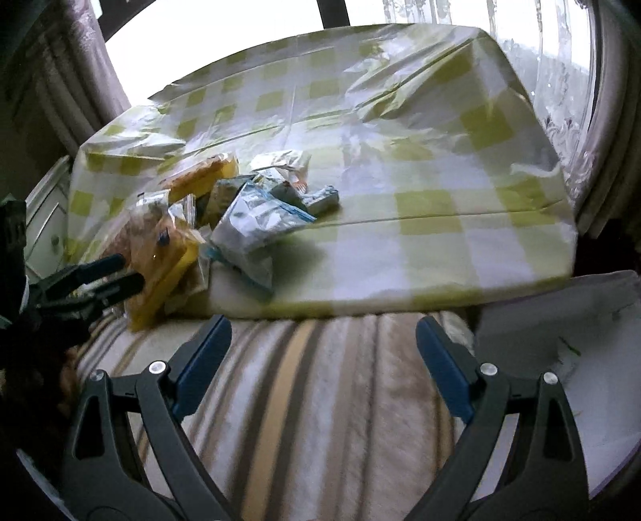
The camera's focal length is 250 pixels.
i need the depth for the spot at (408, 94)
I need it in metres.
0.29 metres

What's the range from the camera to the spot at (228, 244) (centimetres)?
18 centimetres

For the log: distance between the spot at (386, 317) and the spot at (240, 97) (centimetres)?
53 centimetres

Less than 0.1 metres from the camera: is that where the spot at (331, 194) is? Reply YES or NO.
NO

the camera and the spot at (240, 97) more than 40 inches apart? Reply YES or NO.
NO

